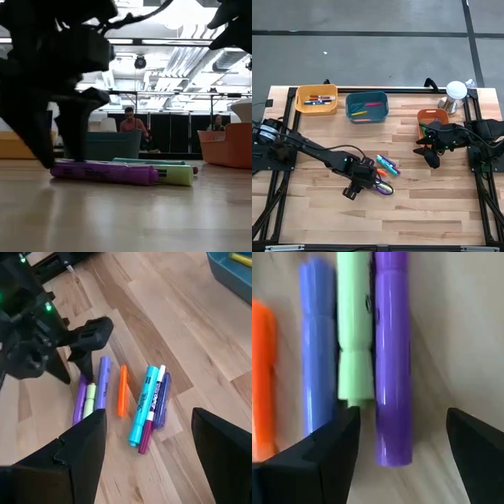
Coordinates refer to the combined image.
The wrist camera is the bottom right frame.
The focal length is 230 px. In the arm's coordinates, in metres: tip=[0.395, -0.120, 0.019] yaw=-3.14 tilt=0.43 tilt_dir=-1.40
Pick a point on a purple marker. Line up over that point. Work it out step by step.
Purple marker: at (391, 357)
Spot straight below the gripper: (408, 419)
Gap right in the image ≈ -0.008 m
Gap up in the image ≈ 0.029 m
Image right, in the arm's axes = (cos(yaw), sin(yaw)) = (cos(-3.14), sin(-3.14)) = (-1.000, -0.002)
Image up, in the arm's axes = (-sin(yaw), cos(yaw)) = (0.002, -1.000)
Move = gap right × image right + gap up × image up = -0.008 × (-1.000, -0.002) + 0.029 × (0.002, -1.000) = (0.008, -0.029) m
New position = tip + move = (0.395, -0.120) + (0.008, -0.029) = (0.403, -0.149) m
Length of the move = √(0.008² + (-0.029)²) = 0.030 m
Already lined up (within 0.02 m)? 0.030 ≥ 0.02, so no
